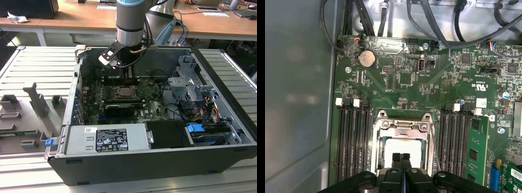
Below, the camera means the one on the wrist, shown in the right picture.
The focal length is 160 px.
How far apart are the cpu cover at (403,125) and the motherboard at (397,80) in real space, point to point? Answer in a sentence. Measured in 3D, the distance from the cpu cover at (403,125) to the motherboard at (397,80) is 5.6cm.
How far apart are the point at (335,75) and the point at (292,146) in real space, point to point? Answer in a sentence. Measured in 3D, the distance from the point at (335,75) to the point at (292,146) is 10.0cm.
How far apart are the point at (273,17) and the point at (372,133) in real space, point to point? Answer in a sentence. Measured in 3D, the distance from the point at (273,17) to the point at (372,133) is 14.5cm.
